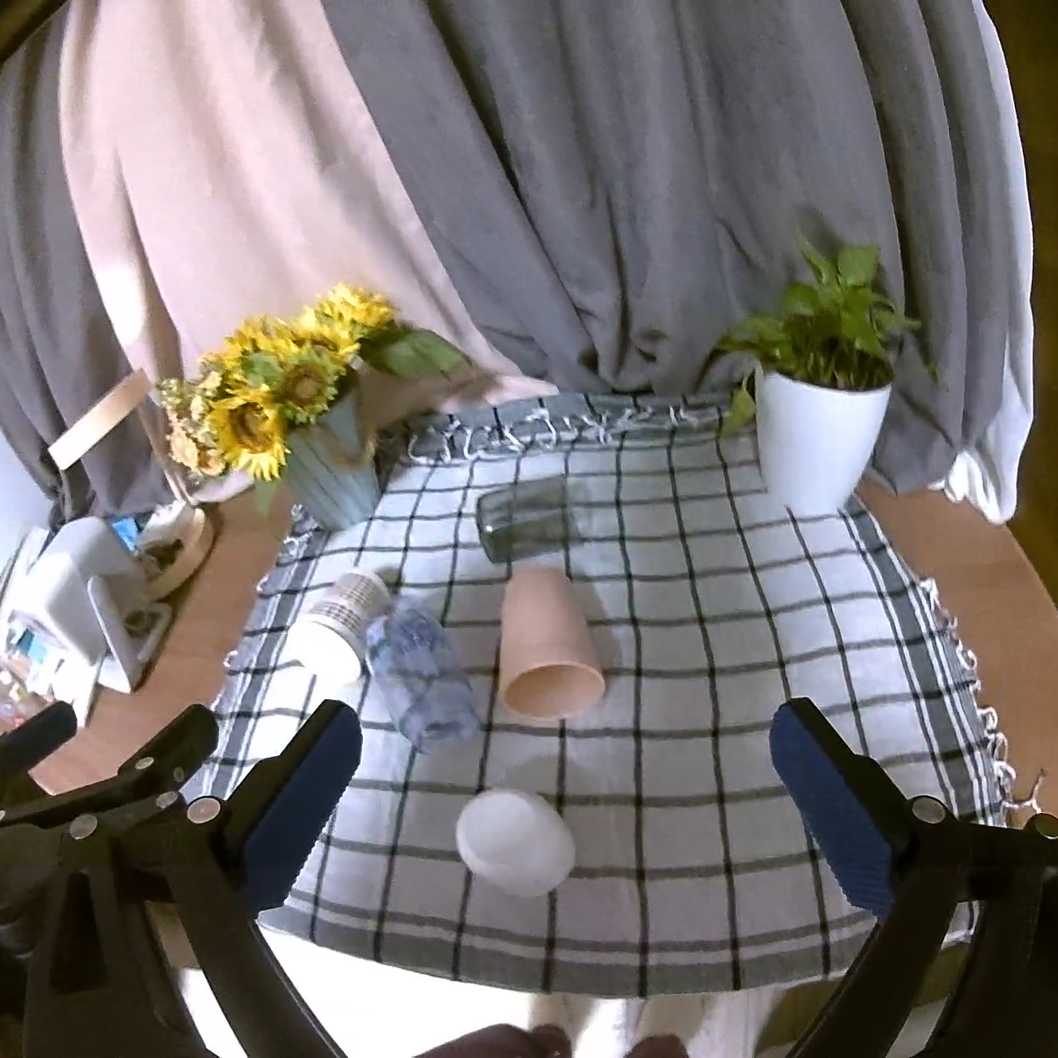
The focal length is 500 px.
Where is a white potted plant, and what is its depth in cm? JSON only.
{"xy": [822, 423], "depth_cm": 39.7}
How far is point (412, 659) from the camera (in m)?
0.348
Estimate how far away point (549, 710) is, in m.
0.371
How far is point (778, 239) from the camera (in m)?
0.432
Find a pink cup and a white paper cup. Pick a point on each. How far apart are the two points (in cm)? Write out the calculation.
Pink cup: at (545, 647), depth ≈ 33.9 cm
White paper cup: at (338, 622), depth ≈ 38.9 cm
Difference in the image plane ≈ 17.7 cm
Depth difference = 38.9 − 33.9 = 5.0 cm
Straight-line distance = √(difference in the image plane² + depth difference²) = √(17.7² + 5.0²) = 18.4 cm
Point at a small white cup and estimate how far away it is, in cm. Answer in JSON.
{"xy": [517, 838], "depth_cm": 25.7}
